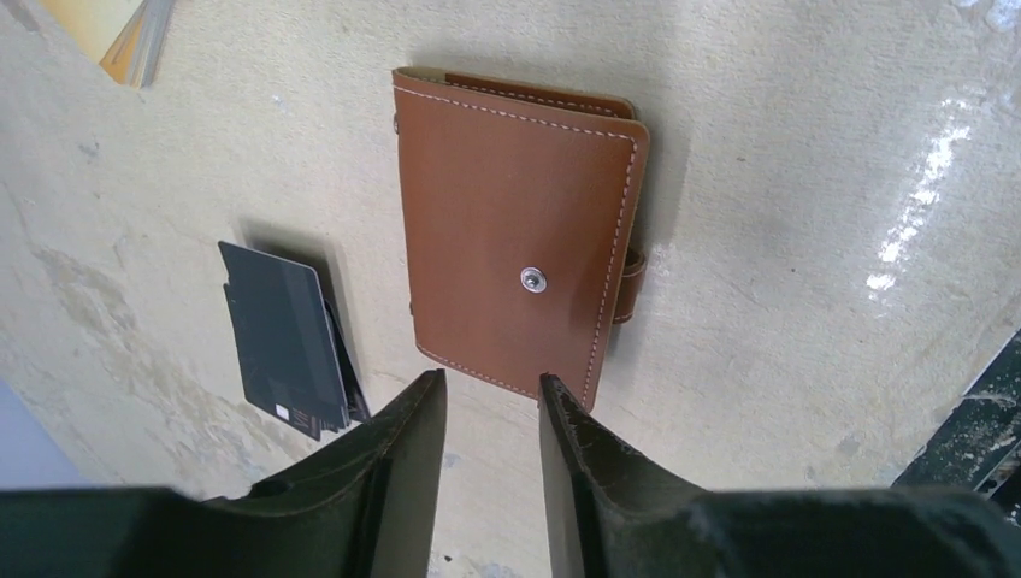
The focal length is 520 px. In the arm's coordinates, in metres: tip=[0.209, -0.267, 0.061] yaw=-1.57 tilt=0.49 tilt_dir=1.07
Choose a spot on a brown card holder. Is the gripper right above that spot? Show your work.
Brown card holder: pixel (523, 155)
Where the gripper would land: (532, 319)
Error right in the image ≈ -0.005 m
Error up in the image ≈ 0.054 m
Image right, in the arm's axes = (cos(yaw), sin(yaw)) = (cos(-1.57), sin(-1.57)) = (0.001, -1.000)
Image up, in the arm's axes = (-sin(yaw), cos(yaw)) = (1.000, 0.001)
Move = error right × image right + error up × image up = -0.005 × (0.001, -1.000) + 0.054 × (1.000, 0.001) = (0.054, 0.005) m
Target = tip + move = (0.209, -0.267) + (0.054, 0.005) = (0.263, -0.262) m
Distance to move = √(0.054² + 0.005²) = 0.054 m
Lined up (within 0.02 m)? 0.054 ≥ 0.02, so no
